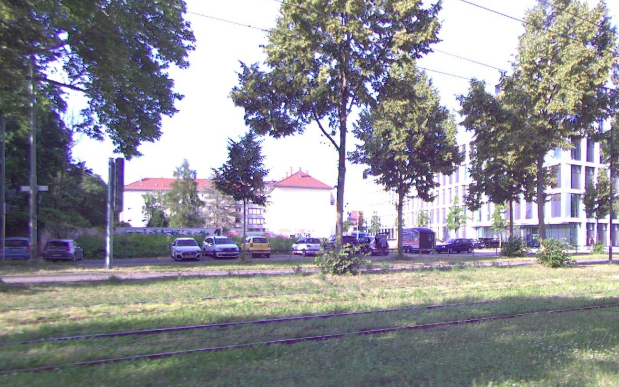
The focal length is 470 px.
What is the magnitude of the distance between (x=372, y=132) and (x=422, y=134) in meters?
3.04

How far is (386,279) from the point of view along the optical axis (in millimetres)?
13136

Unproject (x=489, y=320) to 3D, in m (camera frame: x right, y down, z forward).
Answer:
(2.80, 1.90, 6.99)

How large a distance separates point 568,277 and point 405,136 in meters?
17.0

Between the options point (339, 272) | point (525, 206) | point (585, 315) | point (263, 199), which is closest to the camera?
point (585, 315)

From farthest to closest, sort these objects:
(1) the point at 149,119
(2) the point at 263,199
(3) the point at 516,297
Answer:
1. (1) the point at 149,119
2. (2) the point at 263,199
3. (3) the point at 516,297

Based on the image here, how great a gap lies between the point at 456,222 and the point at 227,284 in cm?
6305

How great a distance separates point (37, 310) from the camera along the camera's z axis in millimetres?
8337

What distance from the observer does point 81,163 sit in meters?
84.3

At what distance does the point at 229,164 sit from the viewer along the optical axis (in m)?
25.5

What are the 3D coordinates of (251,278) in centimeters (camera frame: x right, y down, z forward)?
(-159, 229, 1322)

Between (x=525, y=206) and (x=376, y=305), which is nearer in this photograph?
(x=376, y=305)

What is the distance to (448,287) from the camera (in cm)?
1104

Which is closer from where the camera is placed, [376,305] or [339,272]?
[376,305]

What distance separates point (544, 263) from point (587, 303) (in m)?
10.8

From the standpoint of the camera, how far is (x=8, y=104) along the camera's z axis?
1222 inches

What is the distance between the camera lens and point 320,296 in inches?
391

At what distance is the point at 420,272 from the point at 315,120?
18.7 ft

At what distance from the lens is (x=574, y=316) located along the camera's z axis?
7194 millimetres

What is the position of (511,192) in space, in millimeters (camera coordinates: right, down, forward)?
(14724, -147, 32964)

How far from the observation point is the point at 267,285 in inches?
442

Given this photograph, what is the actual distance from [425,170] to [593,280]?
19.0m

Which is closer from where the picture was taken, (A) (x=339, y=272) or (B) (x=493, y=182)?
(A) (x=339, y=272)
